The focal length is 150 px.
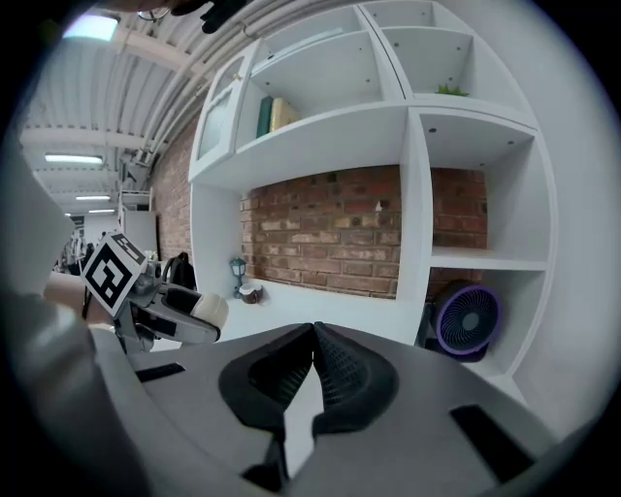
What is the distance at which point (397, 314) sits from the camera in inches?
15.50

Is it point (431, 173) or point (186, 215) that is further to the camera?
point (186, 215)

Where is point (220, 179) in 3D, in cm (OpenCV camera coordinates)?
(-36.3, -27.2, 49.2)

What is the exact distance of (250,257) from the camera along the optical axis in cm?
80.1

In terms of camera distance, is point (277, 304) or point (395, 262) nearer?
point (395, 262)

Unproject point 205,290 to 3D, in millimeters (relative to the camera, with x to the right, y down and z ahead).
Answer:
(-471, 185, 546)

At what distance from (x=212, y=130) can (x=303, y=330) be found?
666 millimetres

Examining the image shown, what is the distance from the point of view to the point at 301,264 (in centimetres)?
66.4

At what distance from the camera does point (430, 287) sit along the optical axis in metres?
0.445

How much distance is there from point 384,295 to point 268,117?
2.502 feet

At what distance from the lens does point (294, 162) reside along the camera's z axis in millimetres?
421

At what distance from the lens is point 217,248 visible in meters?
0.601

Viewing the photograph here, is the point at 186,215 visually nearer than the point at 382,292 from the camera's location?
No

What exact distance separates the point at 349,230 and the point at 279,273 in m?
0.399

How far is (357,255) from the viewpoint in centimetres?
55.5

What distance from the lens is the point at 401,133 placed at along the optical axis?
245 millimetres

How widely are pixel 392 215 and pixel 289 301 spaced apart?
52.6 centimetres
